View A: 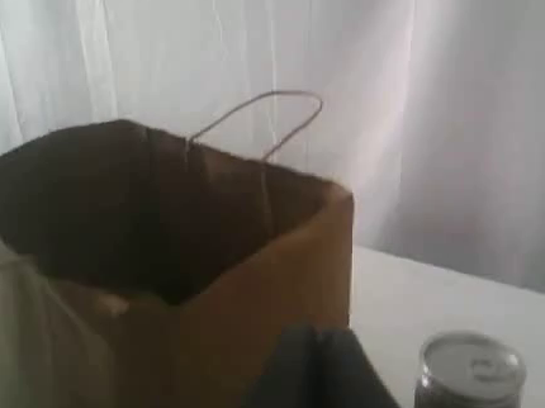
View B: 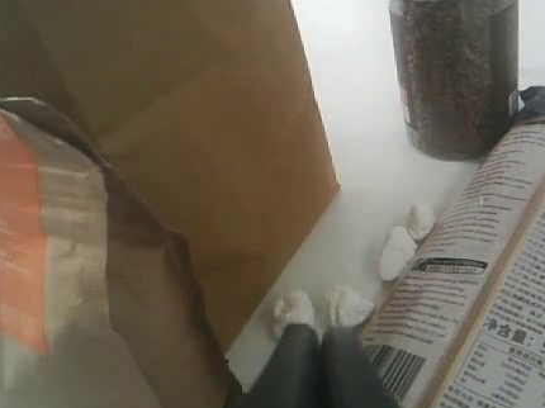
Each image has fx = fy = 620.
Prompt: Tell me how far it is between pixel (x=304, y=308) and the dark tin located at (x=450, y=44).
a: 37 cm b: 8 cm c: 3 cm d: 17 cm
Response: d

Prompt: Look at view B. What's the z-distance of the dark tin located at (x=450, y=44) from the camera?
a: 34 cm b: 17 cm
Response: a

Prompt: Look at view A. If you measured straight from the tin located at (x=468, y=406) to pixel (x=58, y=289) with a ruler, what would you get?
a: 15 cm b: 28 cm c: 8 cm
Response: b

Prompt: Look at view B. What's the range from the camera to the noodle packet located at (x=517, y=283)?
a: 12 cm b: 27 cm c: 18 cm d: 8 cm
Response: b

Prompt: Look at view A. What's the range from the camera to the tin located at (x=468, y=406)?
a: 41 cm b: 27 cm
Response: a

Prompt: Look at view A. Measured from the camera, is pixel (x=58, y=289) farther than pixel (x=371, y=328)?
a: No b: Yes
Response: a

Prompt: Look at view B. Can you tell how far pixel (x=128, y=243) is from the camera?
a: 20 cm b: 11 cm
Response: a

